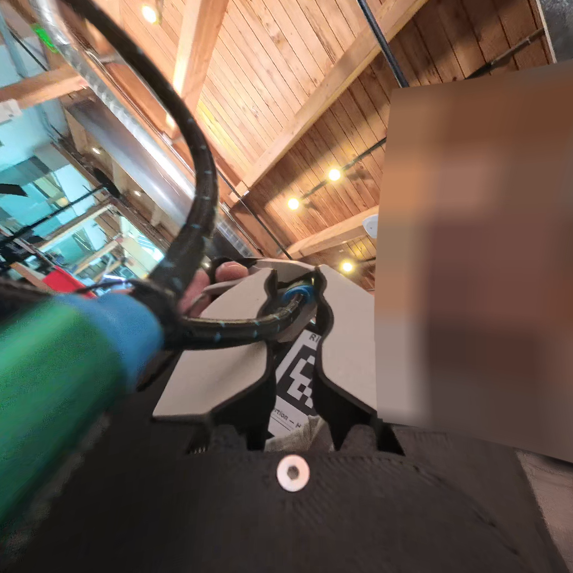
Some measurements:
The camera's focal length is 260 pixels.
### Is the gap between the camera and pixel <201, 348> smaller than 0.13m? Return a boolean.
True

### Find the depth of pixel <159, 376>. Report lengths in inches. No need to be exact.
3in.

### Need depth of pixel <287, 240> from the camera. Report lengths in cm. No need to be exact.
451cm.

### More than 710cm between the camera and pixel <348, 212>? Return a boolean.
False

